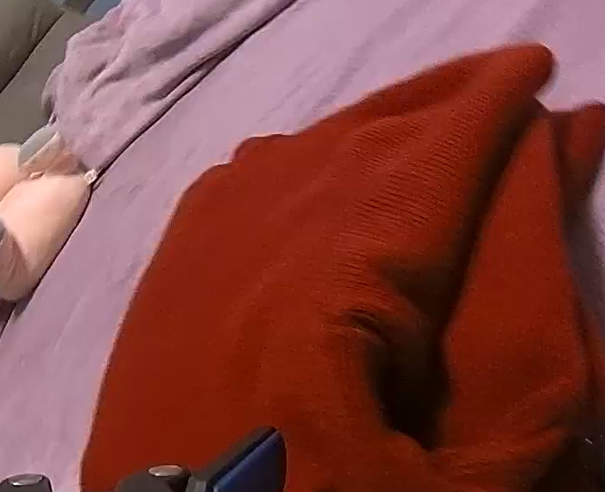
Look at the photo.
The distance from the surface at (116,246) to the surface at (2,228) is 400 mm.
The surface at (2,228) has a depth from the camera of 1012 mm.
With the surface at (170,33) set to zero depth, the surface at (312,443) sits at -841 mm.
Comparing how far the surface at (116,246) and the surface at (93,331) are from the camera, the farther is the surface at (116,246).
